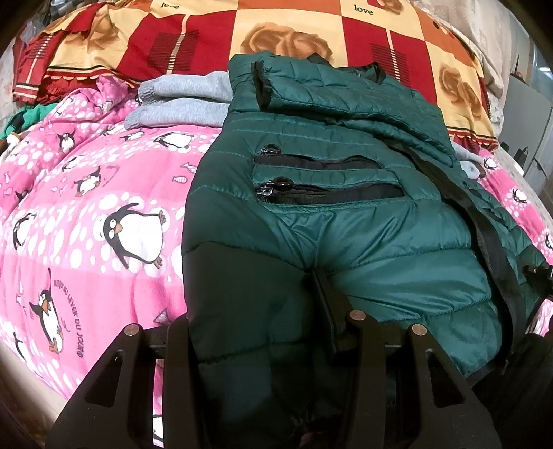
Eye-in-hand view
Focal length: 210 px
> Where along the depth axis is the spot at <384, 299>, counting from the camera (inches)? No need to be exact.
4 inches
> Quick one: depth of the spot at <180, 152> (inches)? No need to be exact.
8 inches
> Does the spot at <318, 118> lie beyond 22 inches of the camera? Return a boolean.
false
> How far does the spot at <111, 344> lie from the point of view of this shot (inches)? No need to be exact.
2 inches
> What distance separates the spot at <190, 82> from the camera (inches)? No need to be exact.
12 inches
